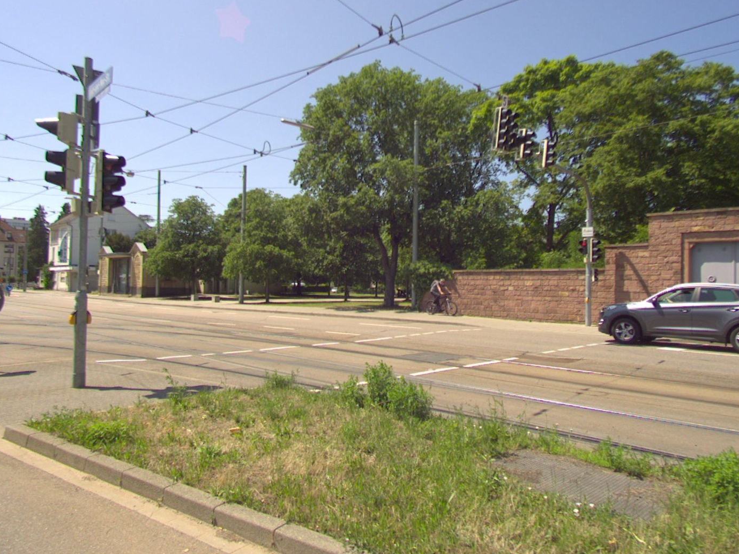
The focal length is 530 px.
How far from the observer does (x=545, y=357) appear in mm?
12459

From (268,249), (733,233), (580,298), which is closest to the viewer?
(733,233)

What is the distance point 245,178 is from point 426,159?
698 inches

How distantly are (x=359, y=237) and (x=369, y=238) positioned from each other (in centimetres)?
64

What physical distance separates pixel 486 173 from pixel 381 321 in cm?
1443

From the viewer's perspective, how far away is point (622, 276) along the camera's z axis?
19.7 meters

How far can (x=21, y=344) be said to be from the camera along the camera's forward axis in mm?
13910

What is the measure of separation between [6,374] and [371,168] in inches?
818

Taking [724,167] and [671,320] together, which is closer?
[671,320]

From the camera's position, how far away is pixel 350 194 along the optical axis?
28880mm

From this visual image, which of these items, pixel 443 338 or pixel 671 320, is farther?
pixel 443 338

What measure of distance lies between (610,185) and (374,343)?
12897 mm

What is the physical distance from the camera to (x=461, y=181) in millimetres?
32887

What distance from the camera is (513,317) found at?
22.7 meters

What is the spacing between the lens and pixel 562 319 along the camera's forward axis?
2130 cm

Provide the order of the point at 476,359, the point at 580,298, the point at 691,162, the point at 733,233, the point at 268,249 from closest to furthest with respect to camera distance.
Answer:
the point at 476,359, the point at 733,233, the point at 580,298, the point at 691,162, the point at 268,249

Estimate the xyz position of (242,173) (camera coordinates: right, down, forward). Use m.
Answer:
(-9.77, -7.69, 40.56)

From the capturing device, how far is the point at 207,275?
46977 mm

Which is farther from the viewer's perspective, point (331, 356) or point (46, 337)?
point (46, 337)

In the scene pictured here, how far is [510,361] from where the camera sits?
11.7 meters

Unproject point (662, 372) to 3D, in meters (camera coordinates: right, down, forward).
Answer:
(5.36, 1.69, 10.01)

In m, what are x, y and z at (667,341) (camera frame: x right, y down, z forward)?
(7.48, 1.58, 13.68)

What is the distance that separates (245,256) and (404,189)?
1720 cm
